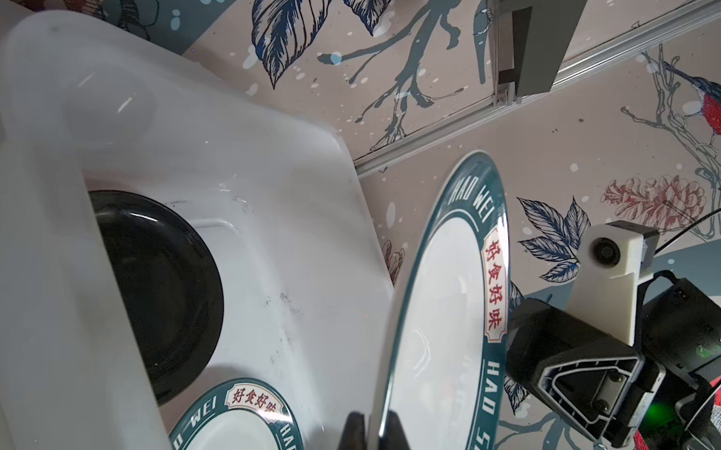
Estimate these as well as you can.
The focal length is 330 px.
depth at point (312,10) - 0.405 meters
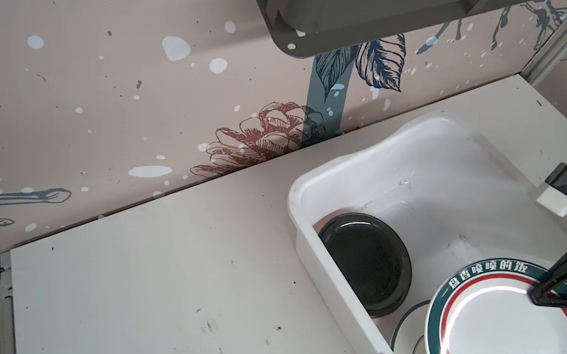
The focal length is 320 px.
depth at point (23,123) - 0.360 meters
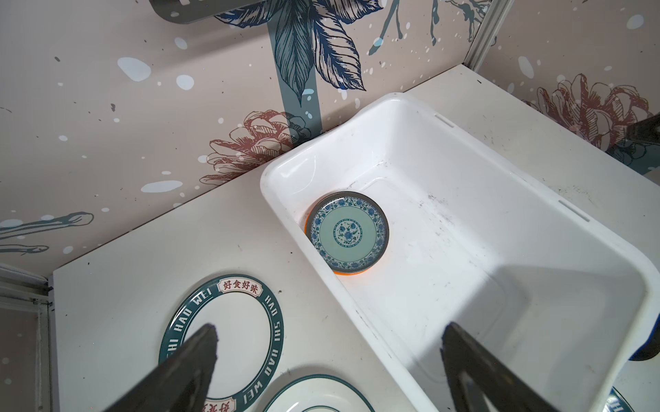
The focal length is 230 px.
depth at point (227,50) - 0.367 meters
